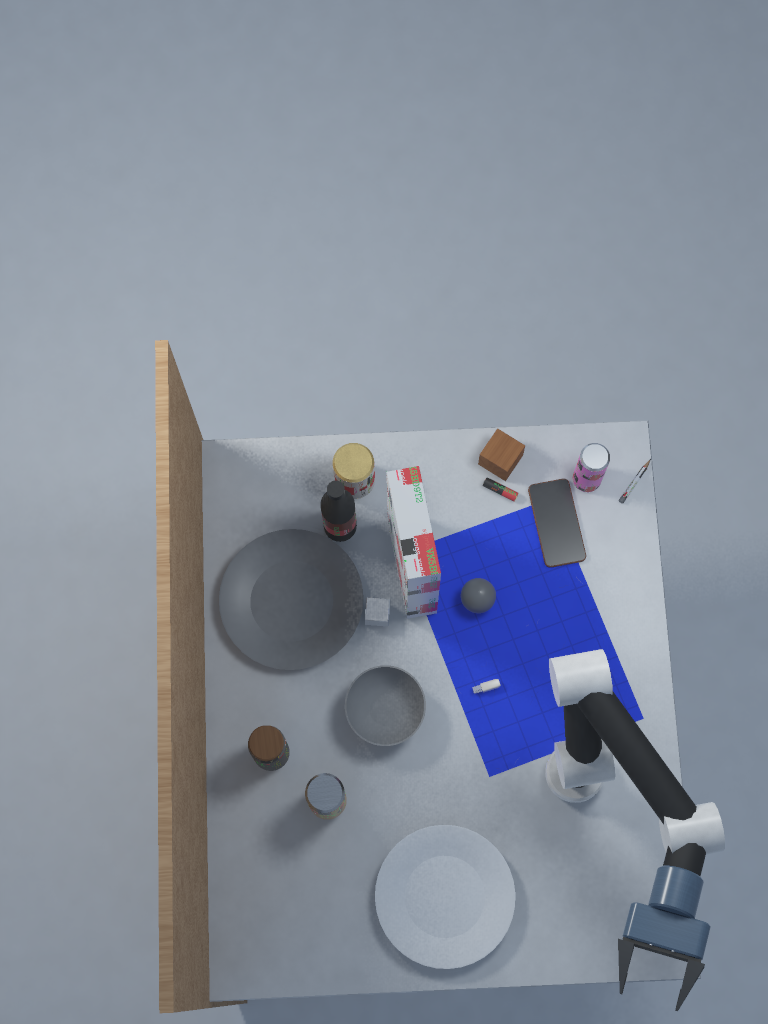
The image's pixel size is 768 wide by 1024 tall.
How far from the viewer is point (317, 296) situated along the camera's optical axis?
3880 mm

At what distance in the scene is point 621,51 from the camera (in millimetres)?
4056

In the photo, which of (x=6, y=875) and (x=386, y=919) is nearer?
(x=386, y=919)

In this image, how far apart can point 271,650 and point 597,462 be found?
0.663 metres

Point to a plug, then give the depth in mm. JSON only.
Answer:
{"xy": [487, 686], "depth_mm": 2876}

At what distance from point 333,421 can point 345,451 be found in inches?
35.51

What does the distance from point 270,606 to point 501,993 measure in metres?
1.081

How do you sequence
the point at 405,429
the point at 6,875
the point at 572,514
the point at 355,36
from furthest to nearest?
the point at 355,36 → the point at 405,429 → the point at 6,875 → the point at 572,514

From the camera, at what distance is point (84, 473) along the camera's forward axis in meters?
3.763

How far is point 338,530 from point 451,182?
1.374 metres

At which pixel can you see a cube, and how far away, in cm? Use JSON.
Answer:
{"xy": [377, 611], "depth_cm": 288.8}

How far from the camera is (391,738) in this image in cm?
284.6

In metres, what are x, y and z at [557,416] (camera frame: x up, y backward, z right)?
(0.221, -3.792, 0.402)

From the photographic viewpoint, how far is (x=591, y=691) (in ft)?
8.336

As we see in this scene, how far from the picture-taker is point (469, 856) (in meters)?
2.802

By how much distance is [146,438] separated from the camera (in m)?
3.785

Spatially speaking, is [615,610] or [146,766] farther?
[146,766]

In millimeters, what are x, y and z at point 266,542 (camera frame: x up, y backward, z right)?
(-55, -2949, -212)

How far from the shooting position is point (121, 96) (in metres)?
4.032
